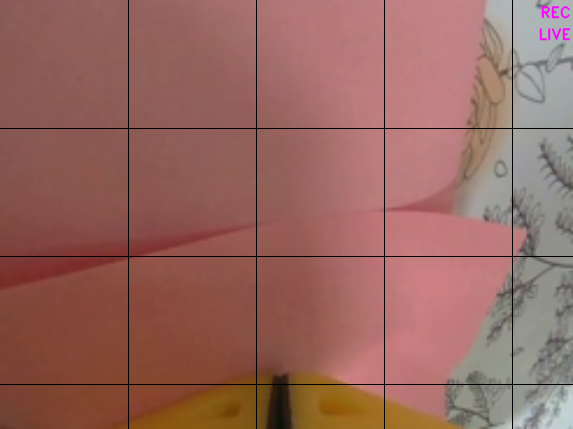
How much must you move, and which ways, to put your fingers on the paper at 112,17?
17 mm left, 57 mm up, 5 mm back

